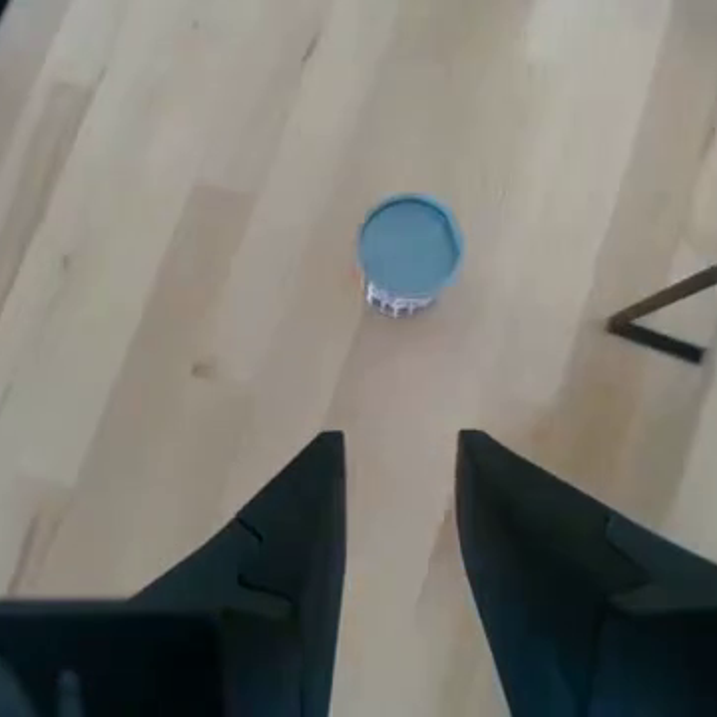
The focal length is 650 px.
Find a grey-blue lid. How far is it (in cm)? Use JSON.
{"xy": [409, 236], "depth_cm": 38.7}
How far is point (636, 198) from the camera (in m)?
0.442
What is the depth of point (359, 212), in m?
0.447
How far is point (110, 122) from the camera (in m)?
0.464
